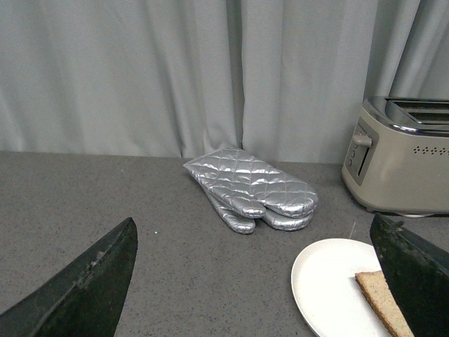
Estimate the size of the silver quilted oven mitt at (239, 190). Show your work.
Actual size ~ 28.2 cm
Edges: (186, 163), (306, 225)
Size in the image = sqrt((306 - 186)**2 + (225 - 163)**2) = 135 px
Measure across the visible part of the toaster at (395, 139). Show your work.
Actual size ~ 22.7 cm
Edges: (395, 97), (395, 213)
Size in the image = 213 - 97 = 116 px
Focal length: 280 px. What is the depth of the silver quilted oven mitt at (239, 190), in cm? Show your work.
Depth = focal length * actual size / size in the image = 280 * 28.2 / 135 = 58.5 cm
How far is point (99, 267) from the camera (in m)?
0.073
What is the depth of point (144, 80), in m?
0.607
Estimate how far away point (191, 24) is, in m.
0.545
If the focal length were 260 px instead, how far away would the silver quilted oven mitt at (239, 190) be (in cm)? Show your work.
Depth = focal length * actual size / size in the image = 260 * 28.2 / 135 = 54.3 cm
